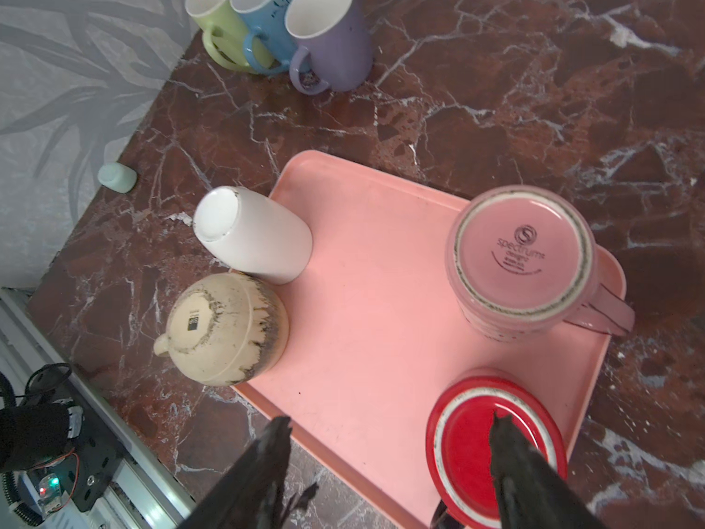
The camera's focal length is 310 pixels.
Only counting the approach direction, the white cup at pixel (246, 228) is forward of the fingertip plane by 20.0cm.
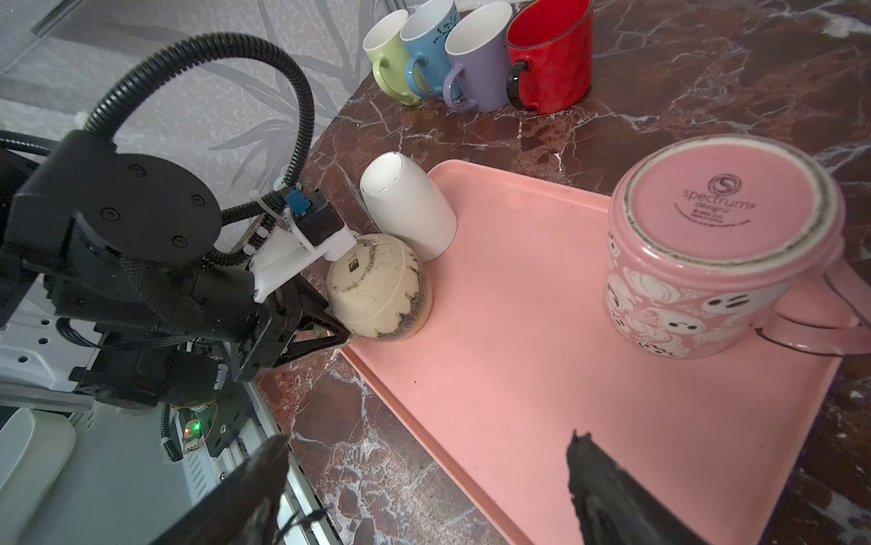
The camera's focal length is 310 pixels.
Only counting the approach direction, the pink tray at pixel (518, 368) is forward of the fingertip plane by 14.4cm.
